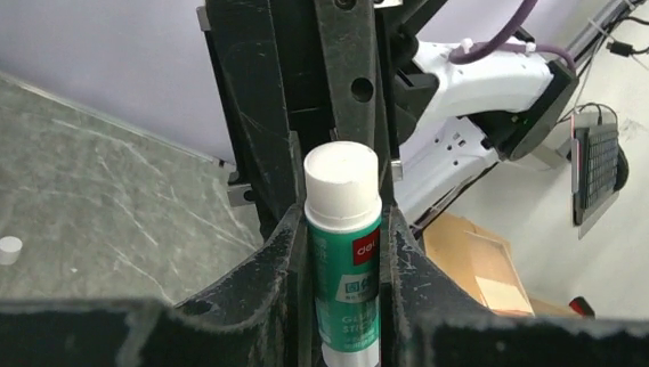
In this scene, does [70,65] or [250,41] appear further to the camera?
[70,65]

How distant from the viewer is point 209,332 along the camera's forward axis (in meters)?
0.043

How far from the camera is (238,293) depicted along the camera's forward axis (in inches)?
3.33

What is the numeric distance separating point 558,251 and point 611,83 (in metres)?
0.551

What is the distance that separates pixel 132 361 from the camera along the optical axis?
0.034 meters

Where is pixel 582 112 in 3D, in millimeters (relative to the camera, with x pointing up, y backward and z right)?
(111, -729, 404)

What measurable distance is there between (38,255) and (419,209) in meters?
0.403

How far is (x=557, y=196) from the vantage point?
1.226 metres

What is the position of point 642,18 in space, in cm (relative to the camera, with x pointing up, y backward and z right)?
(24.2, -66.5, 46.7)

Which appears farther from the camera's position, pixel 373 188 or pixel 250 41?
pixel 250 41

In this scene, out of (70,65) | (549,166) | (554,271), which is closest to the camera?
(70,65)

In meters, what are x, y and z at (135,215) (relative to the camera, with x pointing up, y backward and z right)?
(-0.039, -0.641, -0.233)

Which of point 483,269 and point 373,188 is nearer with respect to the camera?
point 373,188

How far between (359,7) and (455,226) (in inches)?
35.66

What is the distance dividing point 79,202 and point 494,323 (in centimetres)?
65.1

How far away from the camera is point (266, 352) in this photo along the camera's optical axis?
0.188 feet

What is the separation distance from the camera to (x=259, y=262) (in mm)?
99

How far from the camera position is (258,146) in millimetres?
171

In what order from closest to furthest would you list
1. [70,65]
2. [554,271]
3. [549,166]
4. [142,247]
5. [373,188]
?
1. [373,188]
2. [142,247]
3. [70,65]
4. [549,166]
5. [554,271]

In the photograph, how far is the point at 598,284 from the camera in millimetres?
1494

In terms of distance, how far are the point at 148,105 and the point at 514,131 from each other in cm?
55.8

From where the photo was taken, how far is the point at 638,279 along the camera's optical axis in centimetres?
150.7

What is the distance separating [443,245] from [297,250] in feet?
2.907
